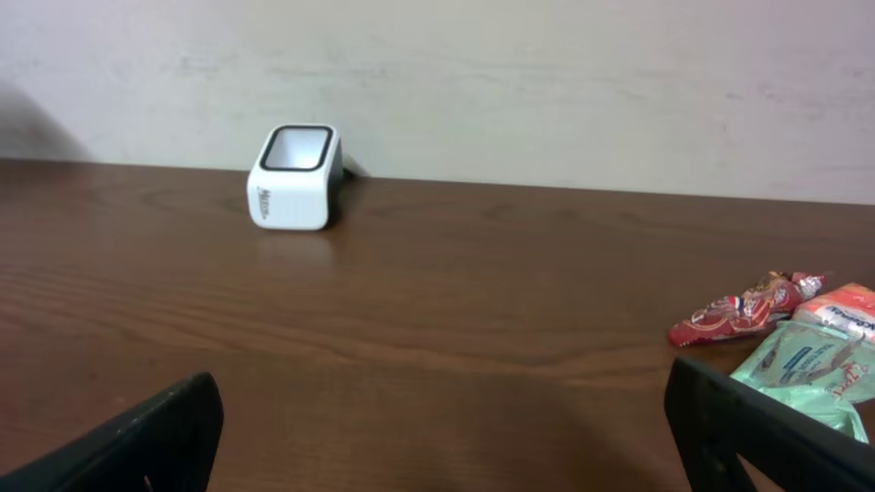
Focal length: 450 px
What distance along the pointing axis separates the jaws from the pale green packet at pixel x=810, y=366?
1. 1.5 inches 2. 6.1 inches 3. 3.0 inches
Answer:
2
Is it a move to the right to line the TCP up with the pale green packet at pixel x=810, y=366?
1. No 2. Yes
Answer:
2
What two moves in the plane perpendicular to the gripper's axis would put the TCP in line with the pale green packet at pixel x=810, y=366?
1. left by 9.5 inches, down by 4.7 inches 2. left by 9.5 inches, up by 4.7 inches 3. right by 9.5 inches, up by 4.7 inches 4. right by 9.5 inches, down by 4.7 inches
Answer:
4
